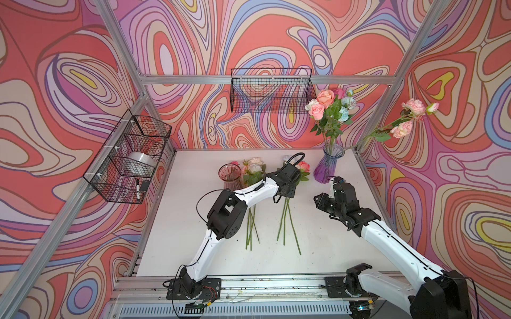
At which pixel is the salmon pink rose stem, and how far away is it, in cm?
(325, 97), 77.9 cm
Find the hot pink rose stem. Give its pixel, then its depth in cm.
(340, 93), 88.1 cm
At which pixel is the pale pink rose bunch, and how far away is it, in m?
(412, 109), 0.671 m
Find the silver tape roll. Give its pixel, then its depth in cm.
(137, 159), 75.1 cm
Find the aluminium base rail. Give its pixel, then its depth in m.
(301, 296), 0.738 m
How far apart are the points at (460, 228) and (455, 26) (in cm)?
68.4
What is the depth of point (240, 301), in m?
0.726
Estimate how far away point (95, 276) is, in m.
0.671
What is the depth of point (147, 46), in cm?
81.9
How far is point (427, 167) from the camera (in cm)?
76.8
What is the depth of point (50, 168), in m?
0.530
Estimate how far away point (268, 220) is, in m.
0.933
